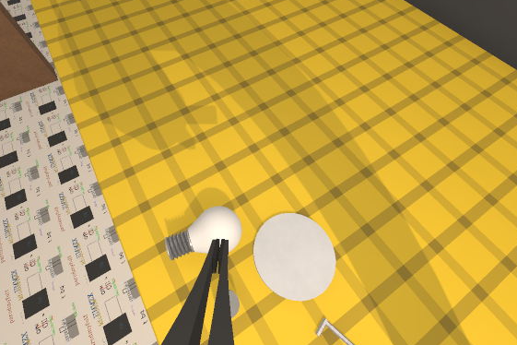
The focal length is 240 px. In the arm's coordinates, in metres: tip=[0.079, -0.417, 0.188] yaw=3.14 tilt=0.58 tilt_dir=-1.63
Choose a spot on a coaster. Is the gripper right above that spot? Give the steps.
Coaster: pixel (294, 256)
Going straight down, the gripper lands at: (223, 264)
Gap right in the picture ~ 0.081 m
Gap up in the picture ~ 0.010 m
Picture right, in the arm's axes = (cos(yaw), sin(yaw)) = (cos(3.14), sin(3.14)) = (-1.000, 0.002)
Picture up, in the arm's axes = (-sin(yaw), cos(yaw)) = (-0.002, -1.000)
Move = gap right * picture right + gap up * picture up = 0.081 * (-1.000, 0.002) + 0.010 * (-0.002, -1.000) = (-0.081, -0.010) m
Target = tip + move = (0.079, -0.417) + (-0.081, -0.010) = (-0.002, -0.427) m
Distance to move = sqrt((-0.081)**2 + (-0.010)**2) = 0.082 m
Lined up (within 0.02 m)? 0.082 >= 0.02, so no
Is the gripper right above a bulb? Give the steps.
Bulb: pixel (205, 231)
Going straight down, the gripper lands at: (223, 264)
Gap right in the picture ~ -0.019 m
Gap up in the picture ~ 0.026 m
Picture right, in the arm's axes = (cos(yaw), sin(yaw)) = (cos(3.14), sin(3.14)) = (-1.000, 0.002)
Picture up, in the arm's axes = (-sin(yaw), cos(yaw)) = (-0.002, -1.000)
Move = gap right * picture right + gap up * picture up = -0.019 * (-1.000, 0.002) + 0.026 * (-0.002, -1.000) = (0.019, -0.026) m
Target = tip + move = (0.079, -0.417) + (0.019, -0.026) = (0.098, -0.443) m
Distance to move = sqrt(0.019**2 + (-0.026)**2) = 0.032 m
Lined up (within 0.02 m)? 0.032 >= 0.02, so no
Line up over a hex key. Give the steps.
Hex key: pixel (338, 335)
Going straight down, the gripper lands at: (223, 264)
Gap right in the picture ~ 0.119 m
Gap up in the picture ~ -0.062 m
Picture right, in the arm's axes = (cos(yaw), sin(yaw)) = (cos(3.14), sin(3.14)) = (-1.000, 0.002)
Picture up, in the arm's axes = (-sin(yaw), cos(yaw)) = (-0.002, -1.000)
Move = gap right * picture right + gap up * picture up = 0.119 * (-1.000, 0.002) + (-0.062) * (-0.002, -1.000) = (-0.119, 0.062) m
Target = tip + move = (0.079, -0.417) + (-0.119, 0.062) = (-0.040, -0.355) m
Distance to move = sqrt((-0.119)**2 + 0.062**2) = 0.134 m
Lined up before the move (within 0.02 m)? 0.134 >= 0.02, so no
